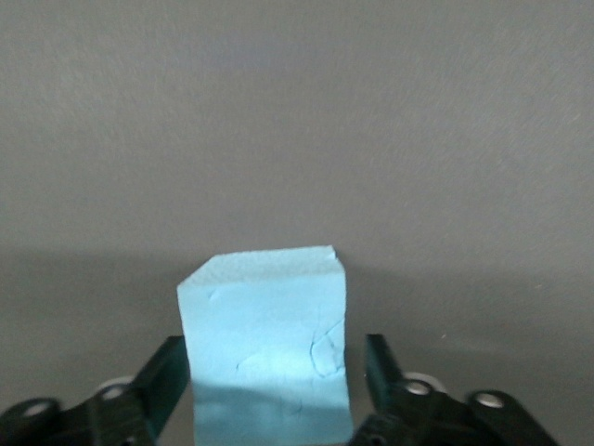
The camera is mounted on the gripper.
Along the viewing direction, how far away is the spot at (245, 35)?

17.1 cm.

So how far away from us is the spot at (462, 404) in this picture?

10.8 cm.

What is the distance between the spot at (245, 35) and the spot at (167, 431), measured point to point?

20.6 cm.

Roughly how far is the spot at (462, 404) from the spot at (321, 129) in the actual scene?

12.8 cm.

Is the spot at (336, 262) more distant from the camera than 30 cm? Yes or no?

No.

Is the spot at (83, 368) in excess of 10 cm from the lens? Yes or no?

Yes.

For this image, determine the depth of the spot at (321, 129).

17.6 cm.

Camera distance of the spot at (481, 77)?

17.4 cm.

